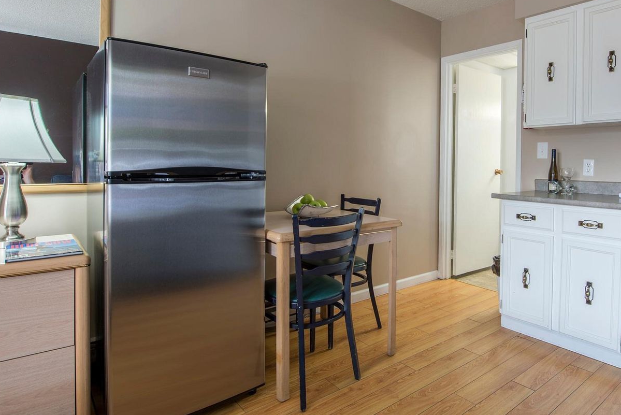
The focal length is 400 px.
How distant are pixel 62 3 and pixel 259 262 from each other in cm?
164

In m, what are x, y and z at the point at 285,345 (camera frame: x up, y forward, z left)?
(-0.65, 2.07, 0.09)

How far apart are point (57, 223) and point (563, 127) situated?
3251mm

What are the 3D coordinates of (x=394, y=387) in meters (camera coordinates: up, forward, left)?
(-0.93, 2.16, -0.46)

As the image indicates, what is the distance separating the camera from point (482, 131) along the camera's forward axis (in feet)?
13.0

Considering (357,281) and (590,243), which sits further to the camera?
(357,281)

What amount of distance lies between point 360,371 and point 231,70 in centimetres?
171

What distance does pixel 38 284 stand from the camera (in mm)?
1745

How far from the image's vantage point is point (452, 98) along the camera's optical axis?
3.71 m

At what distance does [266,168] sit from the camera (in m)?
2.78

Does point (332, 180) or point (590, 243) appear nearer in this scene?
point (590, 243)

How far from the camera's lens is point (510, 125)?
4294 mm

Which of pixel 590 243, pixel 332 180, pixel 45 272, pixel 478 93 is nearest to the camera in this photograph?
pixel 45 272

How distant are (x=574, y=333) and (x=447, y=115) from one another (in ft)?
7.32

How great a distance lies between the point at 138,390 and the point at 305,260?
91cm

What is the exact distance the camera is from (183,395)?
1980 mm

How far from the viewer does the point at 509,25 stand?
307cm

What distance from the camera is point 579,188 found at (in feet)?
8.72

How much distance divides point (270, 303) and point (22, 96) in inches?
62.3

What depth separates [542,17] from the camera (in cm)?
254

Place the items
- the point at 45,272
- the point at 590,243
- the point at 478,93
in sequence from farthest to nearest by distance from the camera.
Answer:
the point at 478,93
the point at 590,243
the point at 45,272

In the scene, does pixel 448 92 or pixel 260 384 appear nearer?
pixel 260 384

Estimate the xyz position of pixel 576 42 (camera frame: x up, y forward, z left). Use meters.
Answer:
(1.12, 2.36, -1.82)
